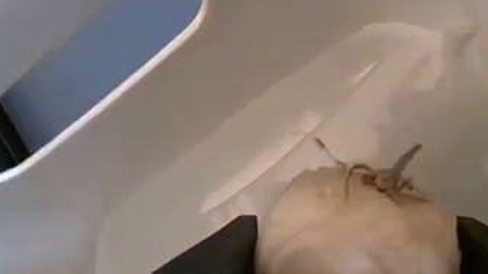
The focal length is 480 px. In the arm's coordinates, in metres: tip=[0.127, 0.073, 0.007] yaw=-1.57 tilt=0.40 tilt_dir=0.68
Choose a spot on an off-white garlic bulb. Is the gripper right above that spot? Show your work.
Off-white garlic bulb: at (359, 273)
Going straight down, the gripper lands at: (340, 239)
Offset right in the image ≈ 0.007 m
Offset up in the image ≈ -0.002 m
Image right, in the arm's axes = (cos(yaw), sin(yaw)) = (cos(-1.57), sin(-1.57)) = (0.001, -1.000)
Image up, in the arm's axes = (-sin(yaw), cos(yaw)) = (1.000, 0.001)
Move = offset right × image right + offset up × image up = 0.007 × (0.001, -1.000) + (-0.002) × (1.000, 0.001) = (-0.002, -0.007) m
Goal = tip + move = (0.127, 0.073) + (-0.002, -0.007) = (0.125, 0.066) m
Distance to move = √((-0.002)² + (-0.007)²) = 0.007 m
Lined up (within 0.02 m)? 0.007 < 0.02, so yes
